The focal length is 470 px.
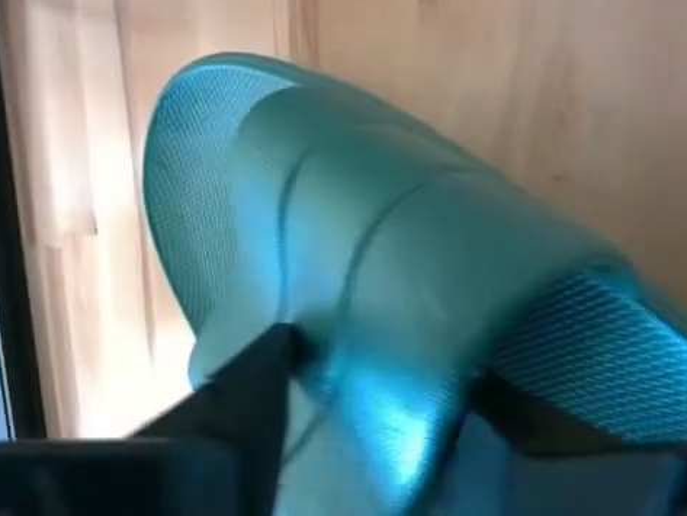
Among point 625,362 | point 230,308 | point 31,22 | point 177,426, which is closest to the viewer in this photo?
point 177,426

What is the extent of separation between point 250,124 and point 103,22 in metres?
0.151

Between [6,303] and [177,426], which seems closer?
[177,426]

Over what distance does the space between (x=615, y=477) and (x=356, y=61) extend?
0.129 m

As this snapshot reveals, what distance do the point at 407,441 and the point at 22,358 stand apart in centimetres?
32.4

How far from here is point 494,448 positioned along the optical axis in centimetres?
6.3

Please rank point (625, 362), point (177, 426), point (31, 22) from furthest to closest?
point (31, 22), point (625, 362), point (177, 426)

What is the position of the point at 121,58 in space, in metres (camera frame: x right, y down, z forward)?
(-0.102, -0.092, 0.207)

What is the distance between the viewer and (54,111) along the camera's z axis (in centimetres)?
24.9

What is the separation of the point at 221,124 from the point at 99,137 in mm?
130

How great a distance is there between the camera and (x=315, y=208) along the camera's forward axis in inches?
3.90

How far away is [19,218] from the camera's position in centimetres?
29.6

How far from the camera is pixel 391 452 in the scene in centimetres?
8.8

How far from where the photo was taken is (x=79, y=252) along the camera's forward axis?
9.99 inches

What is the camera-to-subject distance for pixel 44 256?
0.919 feet

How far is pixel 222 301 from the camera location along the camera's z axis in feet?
0.453

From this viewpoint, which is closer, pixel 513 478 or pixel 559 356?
pixel 513 478

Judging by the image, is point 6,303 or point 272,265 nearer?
point 272,265

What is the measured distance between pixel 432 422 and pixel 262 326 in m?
0.052

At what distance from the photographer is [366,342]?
0.089m

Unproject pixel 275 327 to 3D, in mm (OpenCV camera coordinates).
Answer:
(-15, 15, 101)

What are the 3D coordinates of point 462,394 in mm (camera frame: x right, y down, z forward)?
(18, 21, 75)

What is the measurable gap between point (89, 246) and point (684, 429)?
0.258 meters
